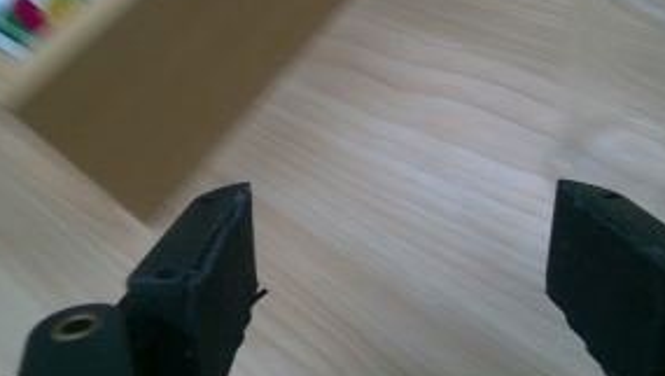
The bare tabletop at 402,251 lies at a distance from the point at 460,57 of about 8.9 centimeters.
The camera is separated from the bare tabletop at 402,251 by 17.2 centimeters.
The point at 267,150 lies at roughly 20.3 centimeters from the camera.
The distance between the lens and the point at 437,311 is 16.0 centimeters.
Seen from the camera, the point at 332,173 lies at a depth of 19.2 centimeters.
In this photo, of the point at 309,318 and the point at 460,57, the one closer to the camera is the point at 309,318.
